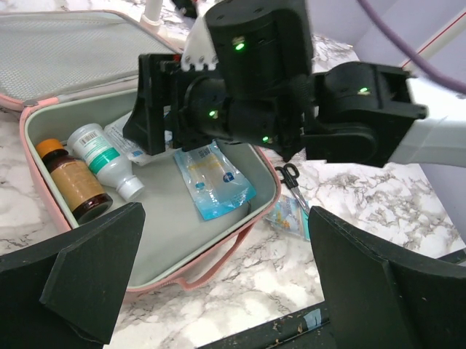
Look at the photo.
### If the photo were rotated 180 degrees, which side of the blue packet at pixel (219,188) would the white bottle at pixel (111,166) be on, right or left?
right

### From the camera's view, to sweep the white bottle at pixel (111,166) away from the gripper, do you sweep to the left?
yes

### Is pulling the brown bottle at pixel (84,195) to the right in the photo a way to move it away from the teal packet at pixel (288,218)?
no

### If someone accidentally deleted half the image and the brown bottle at pixel (84,195) vanished, which half went, left or right?
left

### From the wrist camera's view, which side of the teal packet at pixel (288,218) faces away from the gripper: right or left?
right

